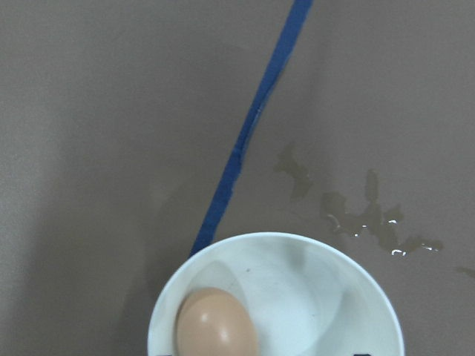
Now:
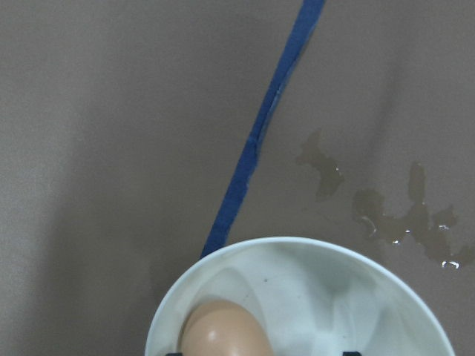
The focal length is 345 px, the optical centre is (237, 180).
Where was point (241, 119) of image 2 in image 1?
[227, 133]
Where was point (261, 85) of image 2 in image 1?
[244, 104]
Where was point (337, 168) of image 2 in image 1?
[307, 175]
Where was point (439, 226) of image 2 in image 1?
[389, 221]
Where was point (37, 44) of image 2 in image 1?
[37, 60]
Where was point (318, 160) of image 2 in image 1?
[292, 168]
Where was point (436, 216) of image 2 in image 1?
[387, 213]
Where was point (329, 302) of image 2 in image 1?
[301, 286]
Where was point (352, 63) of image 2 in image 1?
[320, 88]
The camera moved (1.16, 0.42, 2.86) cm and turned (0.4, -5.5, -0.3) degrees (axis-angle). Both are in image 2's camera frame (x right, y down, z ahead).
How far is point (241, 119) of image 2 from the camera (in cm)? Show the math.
In image 1: (227, 133)
Lens distortion: small
Corrected for the turn = (227, 133) rotated by (-0.4, 5.5, 0.3) degrees = (260, 135)
Disparity in x = 260 − 241 = 19 px
Pixels from centre = 260 − 237 = 23 px
Depth = (focal length × move right − pixels from centre × move ahead) / disparity = (345 × 1.16 − 23 × 2.86) / 19 = (400.2 − 65.78) / 19 = 334.42 / 19 = 17.6 cm
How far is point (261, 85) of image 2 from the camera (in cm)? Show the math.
In image 1: (244, 104)
Lens distortion: small
Corrected for the turn = (244, 104) rotated by (-0.4, 5.5, 0.3) degrees = (278, 106)
Disparity in y = 106 − 85 = 21 px
Pixels from centre = 106 − 180 = -74 px
Depth = (focal length × move down − pixels from centre × move ahead) / disparity = (345 × 0.42 − (-74) × 2.86) / 21 = (144.9 − (-211.64)) / 21 = 356.54 / 21 = 17.0 cm
